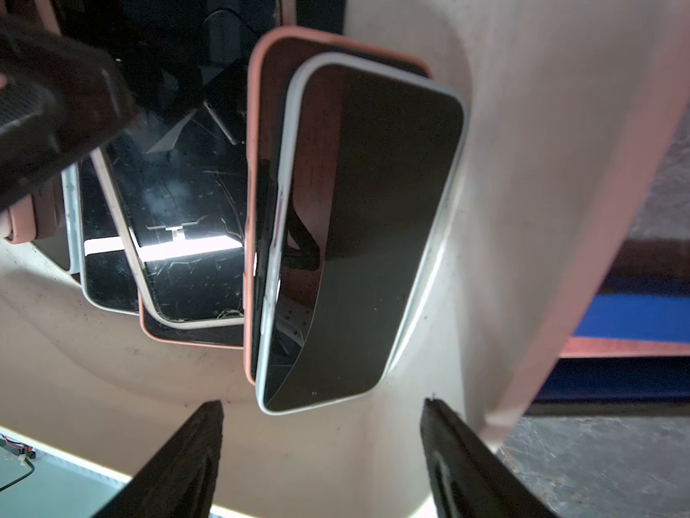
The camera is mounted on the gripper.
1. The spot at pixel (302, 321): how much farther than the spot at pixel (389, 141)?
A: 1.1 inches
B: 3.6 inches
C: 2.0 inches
A
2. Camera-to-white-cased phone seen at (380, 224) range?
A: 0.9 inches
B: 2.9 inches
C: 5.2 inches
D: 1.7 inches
C
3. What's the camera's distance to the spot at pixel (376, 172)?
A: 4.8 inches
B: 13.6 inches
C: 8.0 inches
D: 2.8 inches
A
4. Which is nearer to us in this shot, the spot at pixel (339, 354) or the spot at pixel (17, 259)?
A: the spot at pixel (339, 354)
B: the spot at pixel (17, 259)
A
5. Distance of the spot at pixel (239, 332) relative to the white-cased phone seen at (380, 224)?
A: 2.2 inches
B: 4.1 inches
B
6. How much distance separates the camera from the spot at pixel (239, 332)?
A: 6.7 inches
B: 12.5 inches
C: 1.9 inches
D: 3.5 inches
A
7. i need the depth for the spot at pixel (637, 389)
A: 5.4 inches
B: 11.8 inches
A
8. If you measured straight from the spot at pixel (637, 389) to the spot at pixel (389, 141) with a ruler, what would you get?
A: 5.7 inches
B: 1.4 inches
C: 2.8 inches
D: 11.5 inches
A
